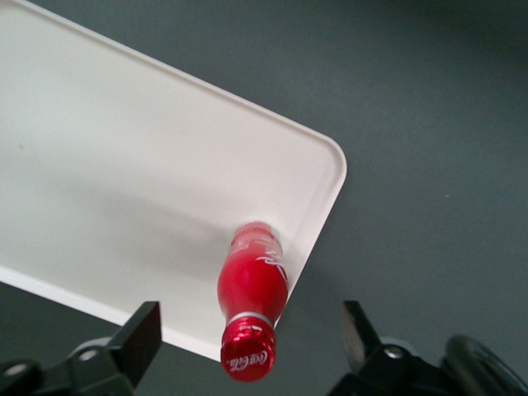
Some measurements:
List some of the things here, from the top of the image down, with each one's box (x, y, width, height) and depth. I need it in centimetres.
- white plastic tray: [0, 0, 346, 360]; 30.5 cm
- red coca-cola bottle: [218, 222, 70, 160]; 19.5 cm

